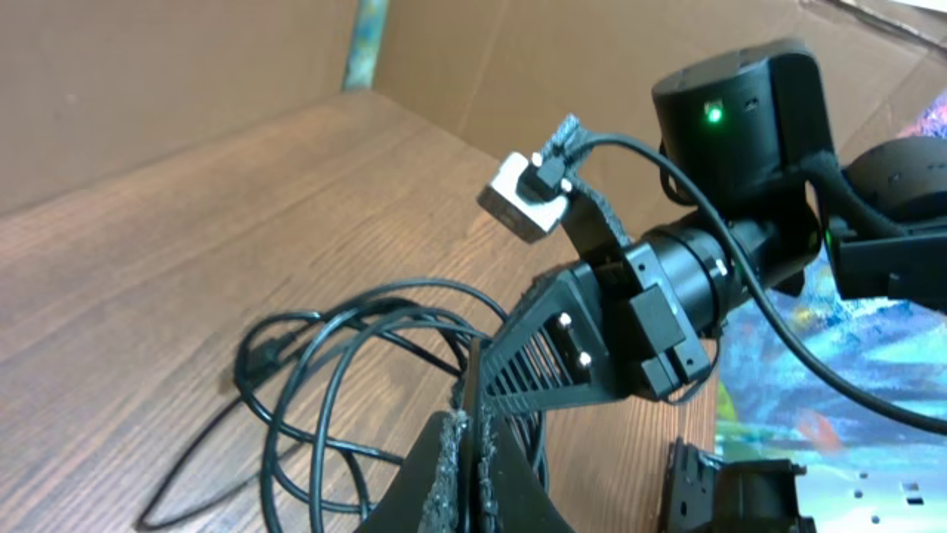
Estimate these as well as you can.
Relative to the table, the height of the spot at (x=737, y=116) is 38.7 cm.
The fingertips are 35.5 cm off the table.
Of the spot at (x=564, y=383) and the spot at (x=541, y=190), the spot at (x=564, y=383) is lower.
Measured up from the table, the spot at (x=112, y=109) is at 8.3 cm.
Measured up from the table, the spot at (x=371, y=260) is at 0.0 cm.
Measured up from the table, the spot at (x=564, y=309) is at 29.7 cm.
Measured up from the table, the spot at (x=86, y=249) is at 0.0 cm.
